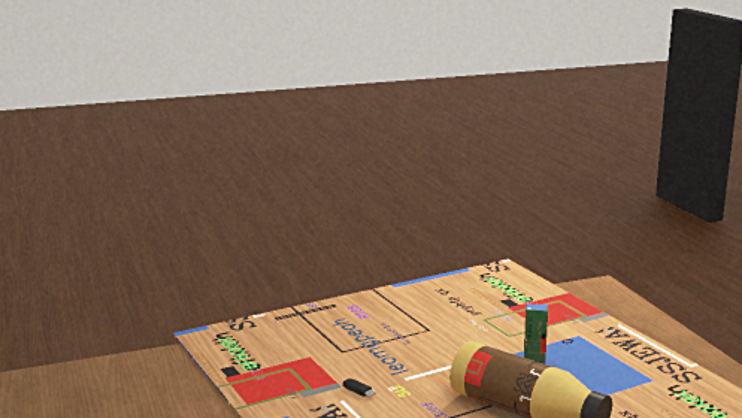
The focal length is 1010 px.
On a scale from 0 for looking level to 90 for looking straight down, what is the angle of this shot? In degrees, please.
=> 18
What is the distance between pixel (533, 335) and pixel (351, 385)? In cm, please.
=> 16.8
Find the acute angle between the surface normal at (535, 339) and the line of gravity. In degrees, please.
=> 90
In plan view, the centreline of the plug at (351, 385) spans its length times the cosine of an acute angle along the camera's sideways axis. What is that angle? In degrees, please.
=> 45
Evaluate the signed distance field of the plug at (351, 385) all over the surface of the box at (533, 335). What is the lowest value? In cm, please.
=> 13.9
